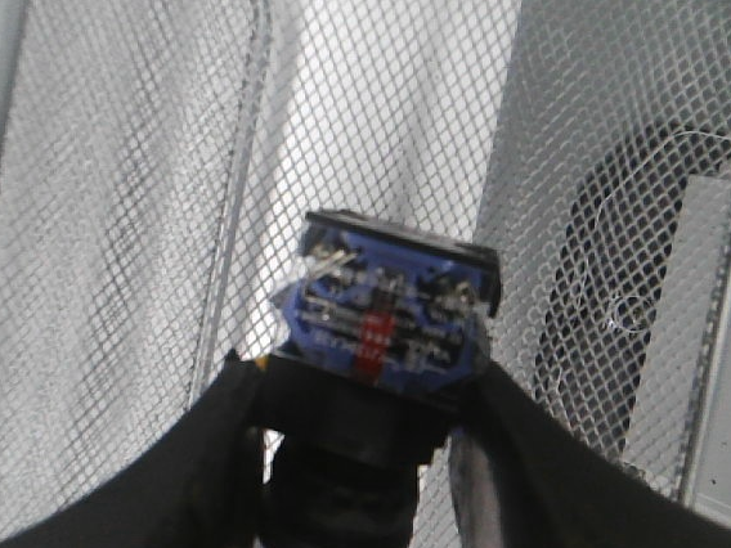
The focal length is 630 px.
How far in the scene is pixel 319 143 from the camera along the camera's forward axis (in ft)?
0.84

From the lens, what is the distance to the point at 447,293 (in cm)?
10.6

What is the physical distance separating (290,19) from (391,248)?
0.590 feet

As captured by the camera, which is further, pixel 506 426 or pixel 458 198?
pixel 458 198

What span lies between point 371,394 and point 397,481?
1.7 centimetres

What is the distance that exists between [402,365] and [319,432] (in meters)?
0.02

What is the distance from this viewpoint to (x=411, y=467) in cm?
11.0

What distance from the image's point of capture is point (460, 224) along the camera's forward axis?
259mm

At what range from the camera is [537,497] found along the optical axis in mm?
74

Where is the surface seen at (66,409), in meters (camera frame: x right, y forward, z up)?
(-0.124, 0.264, -0.056)

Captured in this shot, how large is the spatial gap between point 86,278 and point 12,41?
0.476 ft

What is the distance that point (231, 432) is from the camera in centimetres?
9.1

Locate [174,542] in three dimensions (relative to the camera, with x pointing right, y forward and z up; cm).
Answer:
(-2.0, 6.7, -2.8)

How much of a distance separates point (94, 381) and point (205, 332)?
4.9cm

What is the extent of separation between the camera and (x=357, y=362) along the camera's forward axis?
10.7 cm

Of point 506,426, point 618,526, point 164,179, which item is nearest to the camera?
point 618,526

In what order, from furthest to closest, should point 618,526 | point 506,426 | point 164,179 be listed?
point 164,179 > point 506,426 > point 618,526

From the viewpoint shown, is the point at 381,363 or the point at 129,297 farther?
the point at 129,297

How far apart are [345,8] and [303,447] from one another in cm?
19.7

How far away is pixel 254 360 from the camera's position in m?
0.12

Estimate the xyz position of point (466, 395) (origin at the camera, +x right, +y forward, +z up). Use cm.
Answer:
(1.7, 11.0, -2.1)

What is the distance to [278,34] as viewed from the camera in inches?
9.93
